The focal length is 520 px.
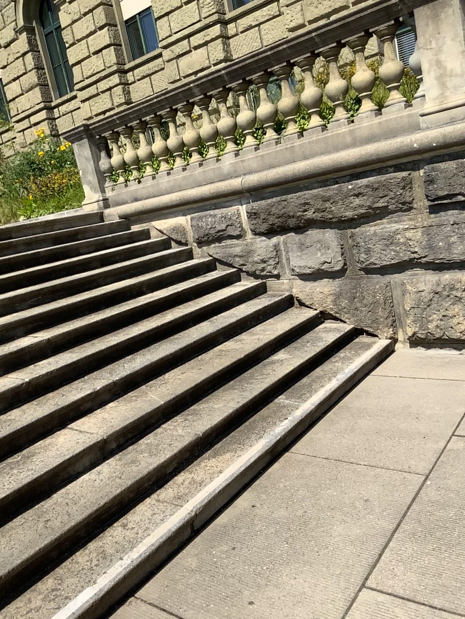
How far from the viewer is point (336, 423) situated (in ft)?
11.3

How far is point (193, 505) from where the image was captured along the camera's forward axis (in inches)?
102

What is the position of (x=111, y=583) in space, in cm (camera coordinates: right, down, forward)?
(-50, 117, 215)

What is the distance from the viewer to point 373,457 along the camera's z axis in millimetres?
2938

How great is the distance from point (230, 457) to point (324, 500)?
0.62 metres

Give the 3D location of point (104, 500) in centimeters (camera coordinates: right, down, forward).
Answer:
(-63, 98, 255)

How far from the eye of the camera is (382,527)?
2330 mm

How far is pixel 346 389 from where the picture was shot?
396cm

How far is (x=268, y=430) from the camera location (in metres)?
3.28

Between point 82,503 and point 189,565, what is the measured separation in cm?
61

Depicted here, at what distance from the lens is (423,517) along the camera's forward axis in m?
2.34

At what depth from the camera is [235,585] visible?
2.16 metres

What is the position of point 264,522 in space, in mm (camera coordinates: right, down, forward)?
(161, 1086, 2545)

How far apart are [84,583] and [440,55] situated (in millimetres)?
4139

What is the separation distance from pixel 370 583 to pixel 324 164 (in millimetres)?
3523

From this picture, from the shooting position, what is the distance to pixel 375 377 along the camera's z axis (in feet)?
13.4
